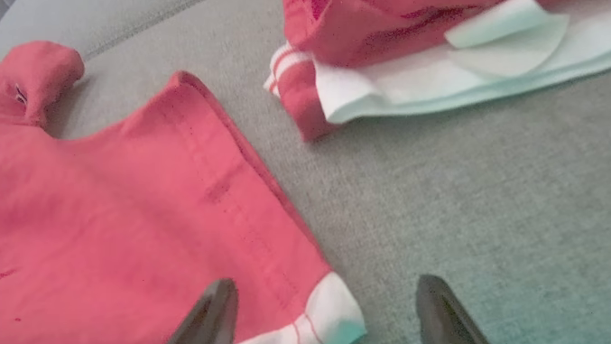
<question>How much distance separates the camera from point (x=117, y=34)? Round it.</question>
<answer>About 57 centimetres.</answer>
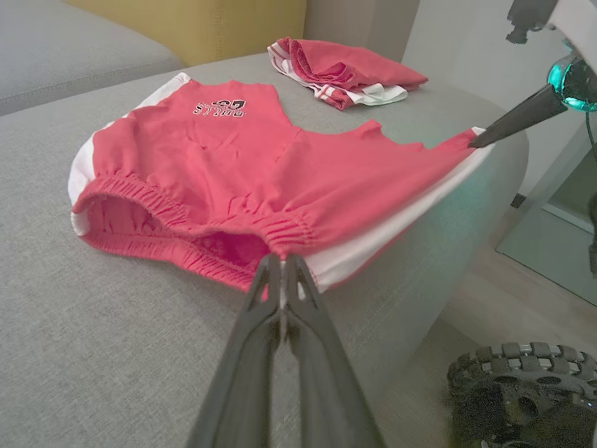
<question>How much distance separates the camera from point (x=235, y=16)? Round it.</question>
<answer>About 65 centimetres.</answer>
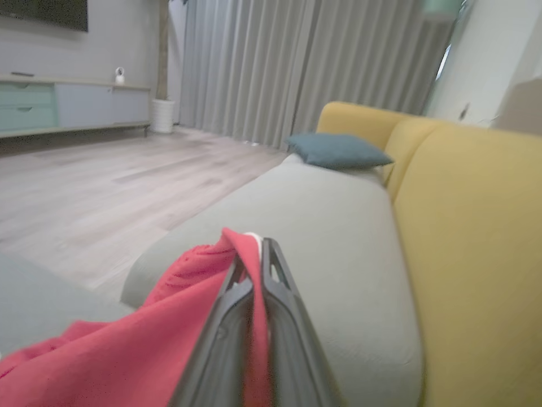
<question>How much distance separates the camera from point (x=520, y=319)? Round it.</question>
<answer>About 32 centimetres.</answer>
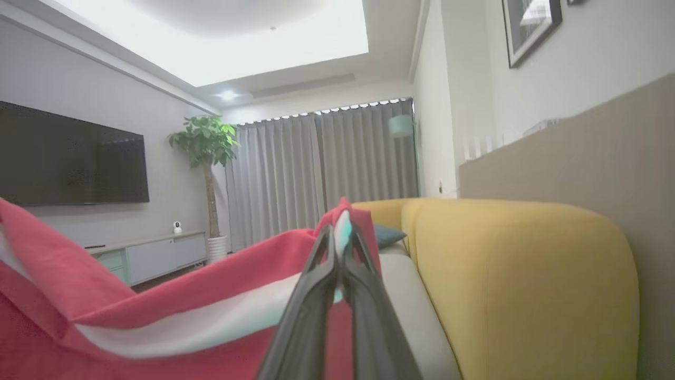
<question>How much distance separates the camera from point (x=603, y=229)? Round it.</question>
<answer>About 47 centimetres.</answer>
